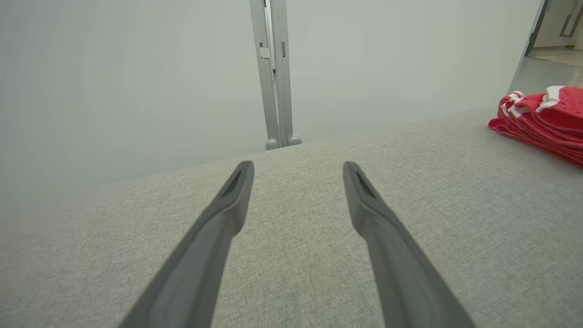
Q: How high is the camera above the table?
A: The camera is at 6 inches.
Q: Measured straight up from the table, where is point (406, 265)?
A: It's 4 inches up.
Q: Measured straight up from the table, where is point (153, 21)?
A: It's 8 inches up.
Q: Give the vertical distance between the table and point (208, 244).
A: It's 4 inches up.
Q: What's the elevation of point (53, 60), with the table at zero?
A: Its height is 6 inches.
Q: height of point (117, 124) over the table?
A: Its height is 0 inches.
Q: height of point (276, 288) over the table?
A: Its height is 0 inches.
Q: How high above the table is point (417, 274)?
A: Its height is 4 inches.
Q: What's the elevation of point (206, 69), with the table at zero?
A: Its height is 4 inches.
